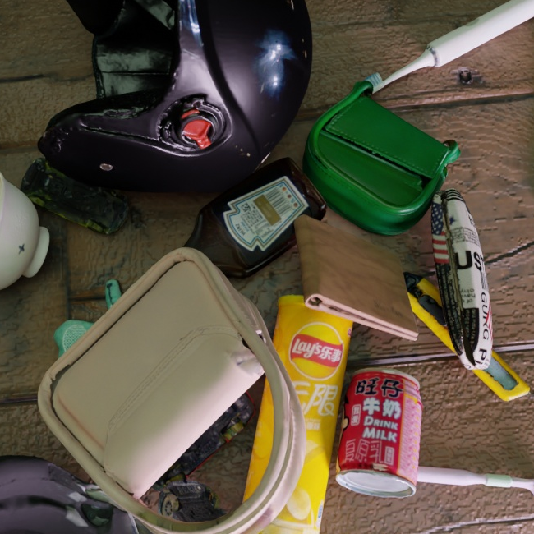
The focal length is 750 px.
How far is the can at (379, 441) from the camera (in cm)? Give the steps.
Opposite edges: (387, 369), (375, 496)
Actual span ≈ 10.9 cm
Span in pixels = √((387 - 375)² + (496 - 369)²) = 128 px
Depth = focal length × actual span / span in pixels = 750 × 10.9 / 128 = 63.9 cm
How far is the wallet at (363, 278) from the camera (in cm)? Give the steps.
Opposite edges: (296, 219), (416, 340)
Actual span ≈ 15.0 cm
Span in pixels = √((416 - 296)² + (340 - 219)²) = 170 px
Depth = focal length × actual span / span in pixels = 750 × 15.0 / 170 = 66.2 cm
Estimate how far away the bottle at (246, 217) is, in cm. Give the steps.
Opposite edges: (184, 245), (298, 166)
Actual span ≈ 13.0 cm
Span in pixels = √((298 - 184)² + (245 - 166)²) = 139 px
Depth = focal length × actual span / span in pixels = 750 × 13.0 / 139 = 70.1 cm
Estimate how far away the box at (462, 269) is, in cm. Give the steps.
Opposite edges: (448, 190), (476, 370)
Actual span ≈ 16.1 cm
Span in pixels = √((476 - 448)² + (370 - 190)²) = 182 px
Depth = focal length × actual span / span in pixels = 750 × 16.1 / 182 = 66.3 cm
